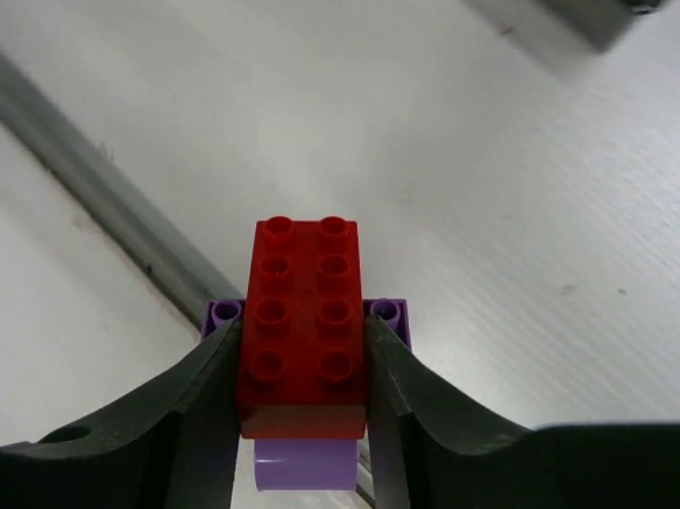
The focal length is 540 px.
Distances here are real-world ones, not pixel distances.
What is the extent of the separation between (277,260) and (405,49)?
0.154 meters

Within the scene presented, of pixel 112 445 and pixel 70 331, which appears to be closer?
pixel 112 445

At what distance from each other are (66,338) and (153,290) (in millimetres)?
69

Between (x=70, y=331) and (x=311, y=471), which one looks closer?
(x=311, y=471)

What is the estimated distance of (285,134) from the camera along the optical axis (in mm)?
275

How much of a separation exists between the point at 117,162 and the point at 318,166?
0.390ft

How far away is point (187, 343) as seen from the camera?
0.298 meters

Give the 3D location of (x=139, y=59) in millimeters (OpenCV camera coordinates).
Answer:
(-110, -108, 293)

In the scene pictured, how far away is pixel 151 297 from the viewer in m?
0.302

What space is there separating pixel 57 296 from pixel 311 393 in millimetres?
253

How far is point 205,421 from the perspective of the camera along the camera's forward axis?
0.093 meters

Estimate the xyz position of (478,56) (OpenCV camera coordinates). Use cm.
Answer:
(6.4, -9.1, 24.9)

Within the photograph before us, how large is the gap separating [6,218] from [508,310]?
0.297 m

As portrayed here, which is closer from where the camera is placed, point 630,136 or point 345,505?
point 630,136

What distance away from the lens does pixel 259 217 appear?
282 millimetres

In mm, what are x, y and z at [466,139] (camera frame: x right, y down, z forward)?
(59, -54, 253)

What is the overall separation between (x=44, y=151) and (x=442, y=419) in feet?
1.035

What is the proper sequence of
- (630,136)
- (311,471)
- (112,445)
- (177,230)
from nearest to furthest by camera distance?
(112,445), (311,471), (630,136), (177,230)

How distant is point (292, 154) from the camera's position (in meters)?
0.275

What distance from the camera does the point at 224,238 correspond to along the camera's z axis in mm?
289

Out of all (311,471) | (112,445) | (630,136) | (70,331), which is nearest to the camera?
(112,445)

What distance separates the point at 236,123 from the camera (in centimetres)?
28.1

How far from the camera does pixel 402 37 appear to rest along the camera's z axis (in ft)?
0.842
